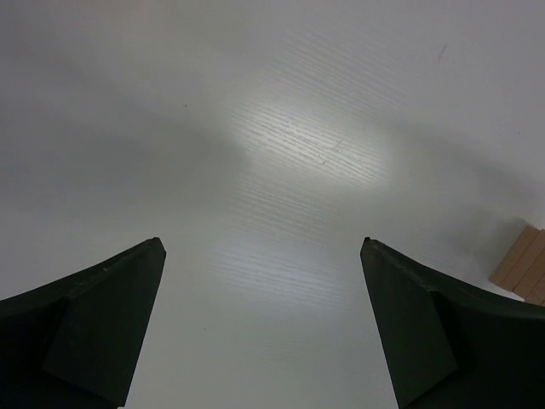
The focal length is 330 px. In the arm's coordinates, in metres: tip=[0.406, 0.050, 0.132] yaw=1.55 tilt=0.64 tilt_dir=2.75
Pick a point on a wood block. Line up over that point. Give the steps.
Wood block: at (523, 264)
Going straight down, the gripper lands at: (225, 187)
Error right in the image ≈ 0.312 m
Error up in the image ≈ -0.101 m
Image right, in the arm's axes = (cos(yaw), sin(yaw)) = (cos(1.55), sin(1.55)) = (0.021, 1.000)
Image up, in the arm's axes = (-sin(yaw), cos(yaw)) = (-1.000, 0.021)
Move = error right · image right + error up · image up = 0.312 · (0.021, 1.000) + (-0.101) · (-1.000, 0.021) = (0.108, 0.310) m
Target = tip + move = (0.406, 0.050) + (0.108, 0.310) = (0.514, 0.360) m
Distance to move = √(0.108² + 0.310²) = 0.328 m
Already lined up (within 0.02 m)? 0.328 ≥ 0.02, so no
